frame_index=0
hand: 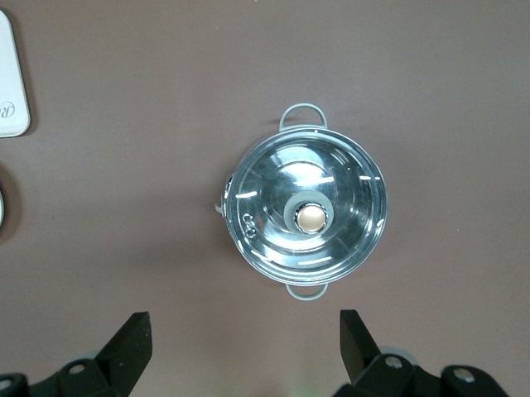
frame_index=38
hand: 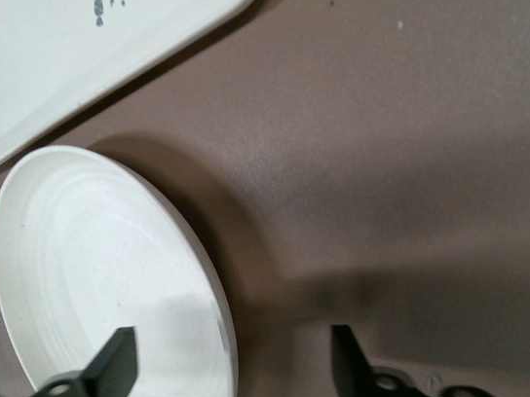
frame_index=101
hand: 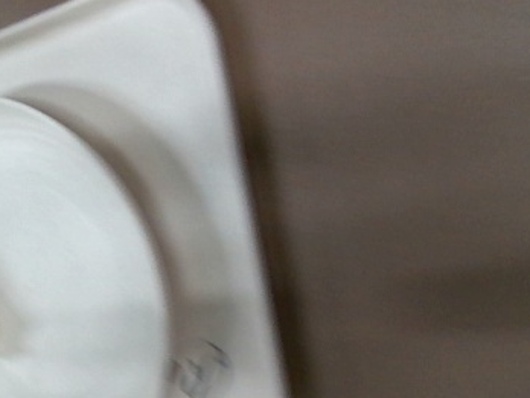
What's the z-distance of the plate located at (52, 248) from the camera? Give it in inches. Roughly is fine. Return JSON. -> {"value_in": 12}
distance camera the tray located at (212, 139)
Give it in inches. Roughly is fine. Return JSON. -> {"value_in": 10}
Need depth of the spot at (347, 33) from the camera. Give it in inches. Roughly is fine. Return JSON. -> {"value_in": 9}
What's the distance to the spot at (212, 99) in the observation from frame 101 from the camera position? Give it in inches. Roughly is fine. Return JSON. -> {"value_in": 10}
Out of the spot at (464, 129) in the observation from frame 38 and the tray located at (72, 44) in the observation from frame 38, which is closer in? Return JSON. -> {"value": "spot at (464, 129) in the observation from frame 38"}
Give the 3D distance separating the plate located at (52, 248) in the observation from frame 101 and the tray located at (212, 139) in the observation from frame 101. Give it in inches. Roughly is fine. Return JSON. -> {"value_in": 4}
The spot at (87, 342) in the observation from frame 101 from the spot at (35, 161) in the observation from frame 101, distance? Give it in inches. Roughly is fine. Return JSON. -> {"value_in": 4}
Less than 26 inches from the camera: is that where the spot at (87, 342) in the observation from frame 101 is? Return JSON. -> {"value": true}
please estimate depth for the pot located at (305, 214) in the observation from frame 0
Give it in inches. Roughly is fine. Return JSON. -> {"value_in": 19}
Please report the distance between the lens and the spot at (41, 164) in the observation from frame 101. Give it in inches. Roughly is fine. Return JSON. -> {"value_in": 11}
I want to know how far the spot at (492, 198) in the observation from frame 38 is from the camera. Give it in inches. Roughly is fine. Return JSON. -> {"value_in": 5}
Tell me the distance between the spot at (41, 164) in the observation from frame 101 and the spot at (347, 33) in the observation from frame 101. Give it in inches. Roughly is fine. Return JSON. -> {"value_in": 6}
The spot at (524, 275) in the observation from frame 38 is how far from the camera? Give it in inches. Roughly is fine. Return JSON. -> {"value_in": 5}
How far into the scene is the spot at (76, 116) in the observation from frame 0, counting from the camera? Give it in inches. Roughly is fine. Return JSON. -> {"value_in": 23}
